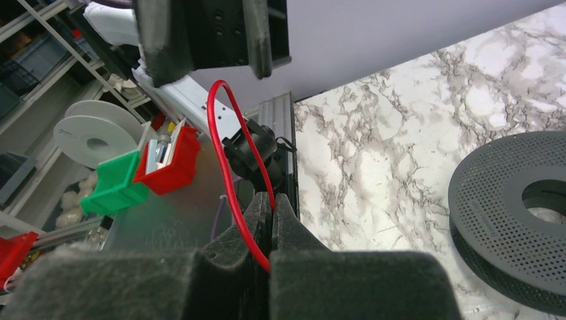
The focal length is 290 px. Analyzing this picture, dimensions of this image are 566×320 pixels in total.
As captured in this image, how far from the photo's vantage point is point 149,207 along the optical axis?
715 millimetres

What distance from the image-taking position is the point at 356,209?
472 millimetres

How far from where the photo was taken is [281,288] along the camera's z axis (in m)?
0.031

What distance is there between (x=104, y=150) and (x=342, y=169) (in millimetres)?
644

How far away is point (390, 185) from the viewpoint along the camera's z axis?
0.473 metres

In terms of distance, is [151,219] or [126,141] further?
[126,141]

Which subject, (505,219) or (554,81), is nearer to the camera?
(505,219)

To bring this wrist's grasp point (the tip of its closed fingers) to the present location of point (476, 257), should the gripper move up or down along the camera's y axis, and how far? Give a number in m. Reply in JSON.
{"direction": "down", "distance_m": 0.099}

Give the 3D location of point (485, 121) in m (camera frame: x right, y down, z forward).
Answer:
(0.331, -0.066, 0.472)

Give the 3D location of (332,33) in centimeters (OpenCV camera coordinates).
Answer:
(10.8, -29.2, 65.4)

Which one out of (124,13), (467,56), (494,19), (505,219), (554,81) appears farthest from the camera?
(494,19)

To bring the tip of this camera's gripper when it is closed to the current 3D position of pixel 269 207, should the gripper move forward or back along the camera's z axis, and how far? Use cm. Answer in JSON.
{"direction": "back", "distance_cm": 2.9}

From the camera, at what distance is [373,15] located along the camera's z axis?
2.053 feet

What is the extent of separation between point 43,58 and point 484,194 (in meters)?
2.529

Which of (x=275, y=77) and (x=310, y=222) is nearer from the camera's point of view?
(x=310, y=222)

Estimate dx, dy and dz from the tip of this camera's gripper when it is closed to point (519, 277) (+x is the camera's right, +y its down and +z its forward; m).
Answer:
(0.230, 0.092, 0.125)

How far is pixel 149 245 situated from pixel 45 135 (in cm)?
203.8

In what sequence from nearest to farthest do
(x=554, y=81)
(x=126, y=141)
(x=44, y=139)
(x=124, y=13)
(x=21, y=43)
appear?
(x=124, y=13) < (x=554, y=81) < (x=126, y=141) < (x=21, y=43) < (x=44, y=139)

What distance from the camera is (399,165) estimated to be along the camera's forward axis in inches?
19.30

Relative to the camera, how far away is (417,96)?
22.59 inches

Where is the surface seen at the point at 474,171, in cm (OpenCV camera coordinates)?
(23.7, 1.2, 35.9)

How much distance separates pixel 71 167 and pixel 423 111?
8.472 ft

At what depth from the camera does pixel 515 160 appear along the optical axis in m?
0.347

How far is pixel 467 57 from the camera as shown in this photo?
582 mm

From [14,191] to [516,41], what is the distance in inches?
87.93

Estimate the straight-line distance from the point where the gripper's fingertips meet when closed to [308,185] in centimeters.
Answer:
40.4

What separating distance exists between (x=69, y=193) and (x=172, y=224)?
1881 mm
